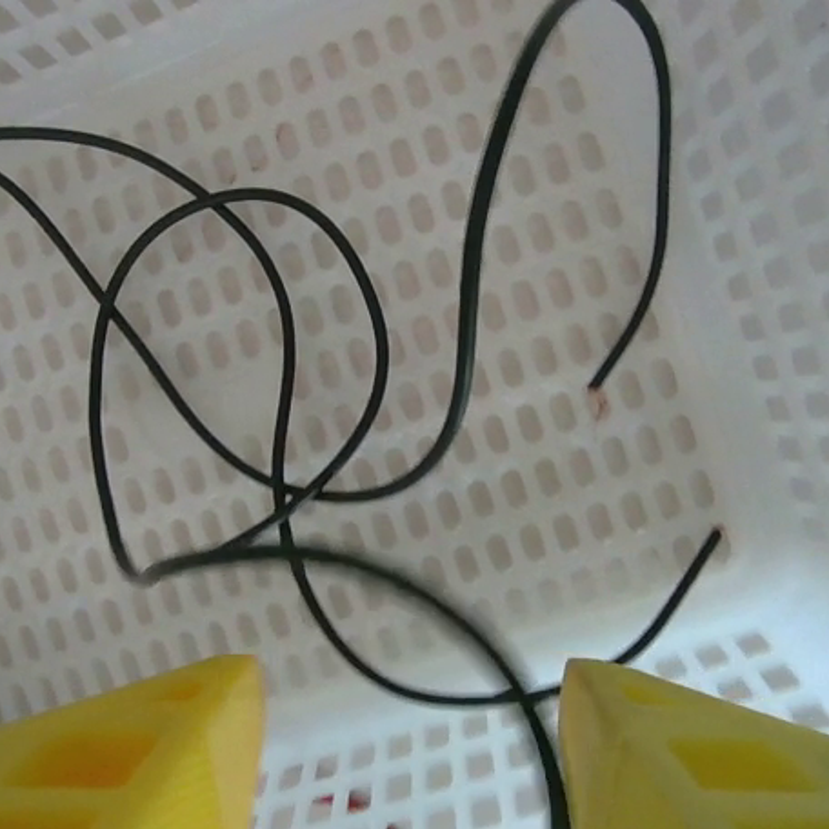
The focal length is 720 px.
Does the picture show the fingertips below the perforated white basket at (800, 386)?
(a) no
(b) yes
b
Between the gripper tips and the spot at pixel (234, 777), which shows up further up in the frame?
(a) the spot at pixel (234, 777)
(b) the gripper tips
b
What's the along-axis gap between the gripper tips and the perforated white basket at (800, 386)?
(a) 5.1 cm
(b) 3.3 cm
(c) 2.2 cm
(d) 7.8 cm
d
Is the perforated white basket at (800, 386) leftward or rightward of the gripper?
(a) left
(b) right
b
